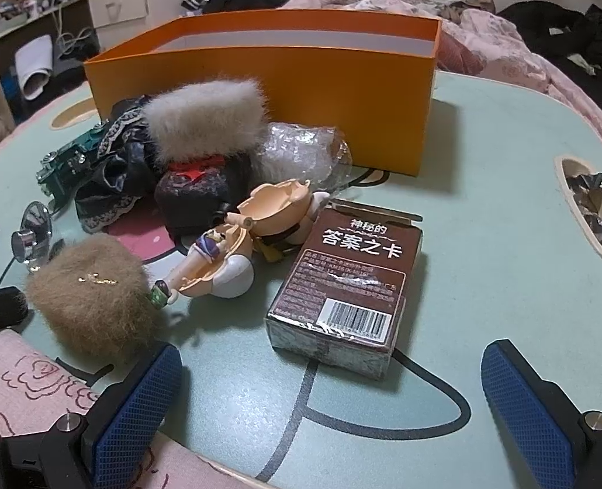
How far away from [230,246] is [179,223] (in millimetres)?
45

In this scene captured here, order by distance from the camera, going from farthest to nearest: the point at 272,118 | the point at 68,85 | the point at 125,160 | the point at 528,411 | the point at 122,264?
1. the point at 68,85
2. the point at 272,118
3. the point at 125,160
4. the point at 122,264
5. the point at 528,411

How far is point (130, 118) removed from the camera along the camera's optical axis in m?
0.171

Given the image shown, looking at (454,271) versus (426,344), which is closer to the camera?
(426,344)

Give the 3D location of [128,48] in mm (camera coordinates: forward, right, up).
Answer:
(250, -149, 164)

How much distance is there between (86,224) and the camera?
17.5 centimetres

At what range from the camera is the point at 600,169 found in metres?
0.192

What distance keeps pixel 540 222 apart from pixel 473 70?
37.4cm

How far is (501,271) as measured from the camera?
14.1cm

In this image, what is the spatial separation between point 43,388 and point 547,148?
0.311 metres

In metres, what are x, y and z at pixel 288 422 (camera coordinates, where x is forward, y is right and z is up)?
(0.106, -0.005, -0.056)

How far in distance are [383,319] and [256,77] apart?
0.447 ft

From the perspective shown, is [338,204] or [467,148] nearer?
[338,204]

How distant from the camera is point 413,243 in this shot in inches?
5.11

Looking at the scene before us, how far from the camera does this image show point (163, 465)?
8.3cm

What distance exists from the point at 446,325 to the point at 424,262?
0.032 meters

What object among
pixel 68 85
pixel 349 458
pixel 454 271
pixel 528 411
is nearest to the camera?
pixel 528 411

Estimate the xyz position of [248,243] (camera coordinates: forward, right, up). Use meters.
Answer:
(0.133, -0.019, 0.000)

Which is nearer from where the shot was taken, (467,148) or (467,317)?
(467,317)

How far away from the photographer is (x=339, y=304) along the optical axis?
11.4 centimetres

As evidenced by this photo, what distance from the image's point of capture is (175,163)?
16.0 centimetres

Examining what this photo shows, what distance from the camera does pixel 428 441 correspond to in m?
0.097
